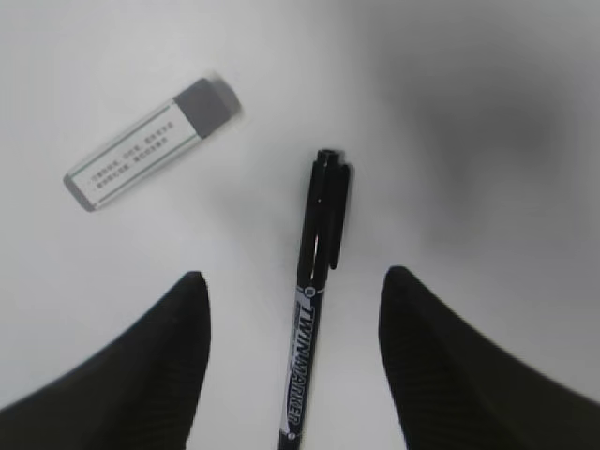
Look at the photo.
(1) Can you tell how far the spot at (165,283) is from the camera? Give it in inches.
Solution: approx. 7 in
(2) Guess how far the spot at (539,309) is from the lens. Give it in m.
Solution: approx. 0.17 m
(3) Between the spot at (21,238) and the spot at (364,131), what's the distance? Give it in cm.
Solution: approx. 13 cm
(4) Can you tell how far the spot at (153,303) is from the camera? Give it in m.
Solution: approx. 0.17 m
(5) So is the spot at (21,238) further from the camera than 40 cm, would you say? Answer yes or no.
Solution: no
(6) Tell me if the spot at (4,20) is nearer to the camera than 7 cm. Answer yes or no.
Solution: no
